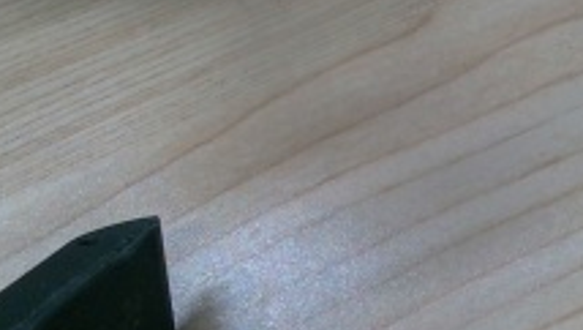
Determine whether the worktop at (426, 219) is located at a distance greater than 7 cm from the camera. Answer: Yes
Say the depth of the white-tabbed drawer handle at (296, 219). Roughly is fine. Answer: Not in this picture
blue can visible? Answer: No
